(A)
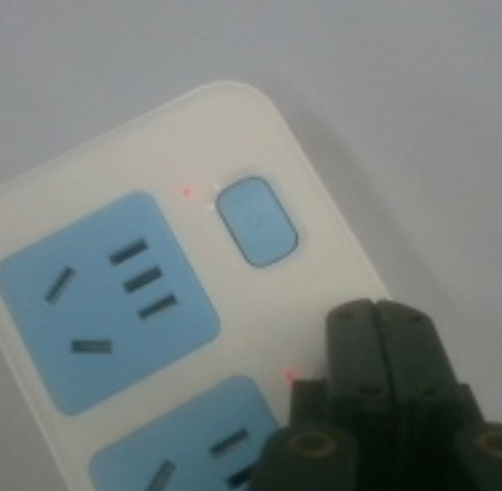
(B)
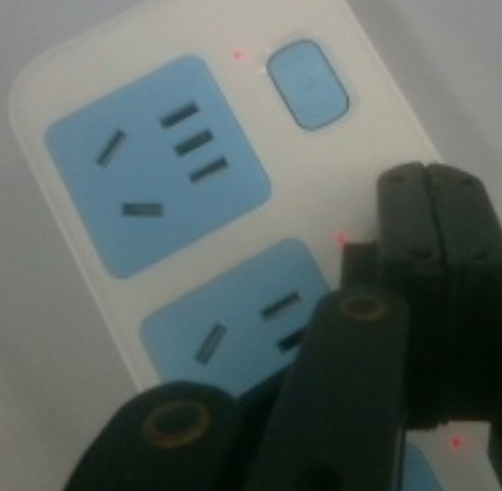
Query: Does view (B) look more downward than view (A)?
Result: Yes.
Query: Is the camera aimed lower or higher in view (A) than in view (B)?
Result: Higher.
